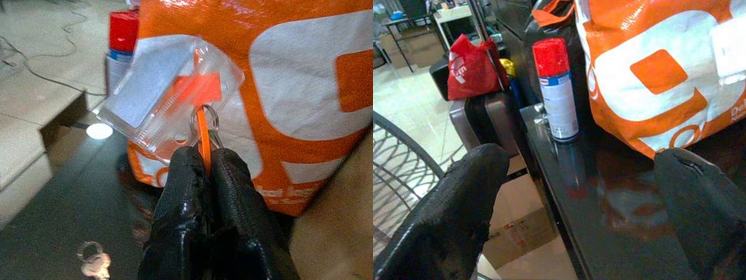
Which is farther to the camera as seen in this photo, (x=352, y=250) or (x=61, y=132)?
(x=61, y=132)

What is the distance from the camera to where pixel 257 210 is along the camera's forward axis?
0.062m

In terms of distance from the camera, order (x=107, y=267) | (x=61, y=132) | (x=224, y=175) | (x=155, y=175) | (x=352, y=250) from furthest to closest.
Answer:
(x=61, y=132), (x=155, y=175), (x=107, y=267), (x=352, y=250), (x=224, y=175)

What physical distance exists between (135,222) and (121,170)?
3.94 inches

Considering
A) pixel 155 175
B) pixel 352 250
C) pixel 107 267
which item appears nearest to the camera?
pixel 352 250

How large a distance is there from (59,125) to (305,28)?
3.085 feet

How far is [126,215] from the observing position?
324 mm

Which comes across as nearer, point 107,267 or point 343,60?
point 343,60

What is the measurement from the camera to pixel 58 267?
0.871 ft

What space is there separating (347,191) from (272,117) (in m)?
0.109

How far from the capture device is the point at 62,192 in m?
0.345

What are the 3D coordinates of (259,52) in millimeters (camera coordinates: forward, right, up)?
(209, 66, 75)

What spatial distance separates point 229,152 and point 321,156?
218 mm

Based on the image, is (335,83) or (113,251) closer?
(335,83)

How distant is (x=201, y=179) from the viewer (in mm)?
71

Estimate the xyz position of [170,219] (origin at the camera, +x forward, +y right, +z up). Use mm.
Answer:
(61, -4, -22)

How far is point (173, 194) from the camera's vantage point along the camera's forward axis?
6.6 centimetres

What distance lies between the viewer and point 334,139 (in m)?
0.243

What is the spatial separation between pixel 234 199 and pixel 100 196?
1.052 feet

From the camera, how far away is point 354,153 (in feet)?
0.868

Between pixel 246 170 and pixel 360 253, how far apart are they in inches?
6.53

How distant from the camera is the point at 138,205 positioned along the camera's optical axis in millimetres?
338

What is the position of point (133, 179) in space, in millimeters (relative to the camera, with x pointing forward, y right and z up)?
(376, -84, -67)
